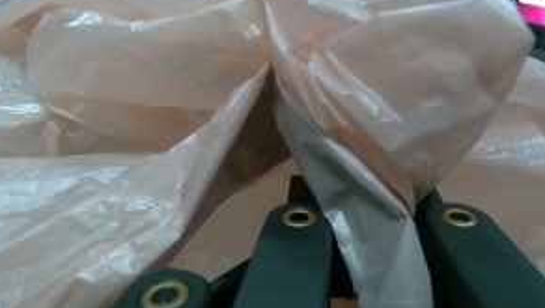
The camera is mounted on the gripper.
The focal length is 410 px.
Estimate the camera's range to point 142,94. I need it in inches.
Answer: about 5.2 in
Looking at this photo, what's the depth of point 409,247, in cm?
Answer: about 7.0 cm
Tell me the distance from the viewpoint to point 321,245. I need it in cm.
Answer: about 6.9 cm
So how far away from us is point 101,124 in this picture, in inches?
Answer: about 5.9 in
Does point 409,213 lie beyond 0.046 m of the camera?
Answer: yes
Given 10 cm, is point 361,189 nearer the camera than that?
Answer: yes
